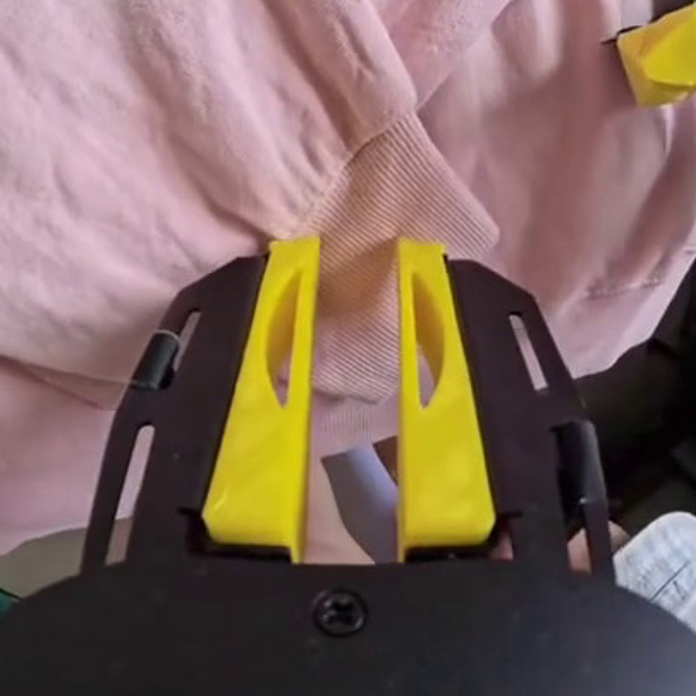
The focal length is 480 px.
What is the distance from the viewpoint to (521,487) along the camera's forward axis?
0.234 feet

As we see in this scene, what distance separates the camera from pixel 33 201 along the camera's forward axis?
142 millimetres

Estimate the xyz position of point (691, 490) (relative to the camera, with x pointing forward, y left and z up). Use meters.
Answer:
(1.324, -1.090, -0.519)

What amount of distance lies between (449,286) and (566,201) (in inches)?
6.02

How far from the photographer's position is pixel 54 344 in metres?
0.166

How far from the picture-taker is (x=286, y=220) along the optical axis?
16.8 centimetres

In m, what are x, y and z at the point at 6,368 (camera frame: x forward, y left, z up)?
(0.180, 0.146, -0.016)

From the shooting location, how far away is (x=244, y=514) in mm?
70

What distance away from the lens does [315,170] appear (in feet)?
0.531

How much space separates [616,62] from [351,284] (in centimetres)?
17.1

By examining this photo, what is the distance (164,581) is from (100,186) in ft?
0.461

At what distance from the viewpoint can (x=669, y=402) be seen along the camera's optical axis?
1425 millimetres

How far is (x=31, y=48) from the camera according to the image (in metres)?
0.121

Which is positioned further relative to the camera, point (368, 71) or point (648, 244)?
point (648, 244)

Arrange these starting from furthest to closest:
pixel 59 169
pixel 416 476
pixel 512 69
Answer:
pixel 512 69 → pixel 59 169 → pixel 416 476

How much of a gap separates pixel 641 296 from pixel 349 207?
0.209 meters

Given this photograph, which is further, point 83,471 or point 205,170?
point 83,471

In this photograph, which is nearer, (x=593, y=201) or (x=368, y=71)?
(x=368, y=71)

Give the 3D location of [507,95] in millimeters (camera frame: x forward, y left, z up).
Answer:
(188, -73, 111)

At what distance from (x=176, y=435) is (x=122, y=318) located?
4.20 inches

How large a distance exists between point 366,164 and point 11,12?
0.143 m

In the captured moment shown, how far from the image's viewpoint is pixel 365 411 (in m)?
0.239

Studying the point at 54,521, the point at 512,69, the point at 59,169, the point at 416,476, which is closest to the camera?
the point at 416,476
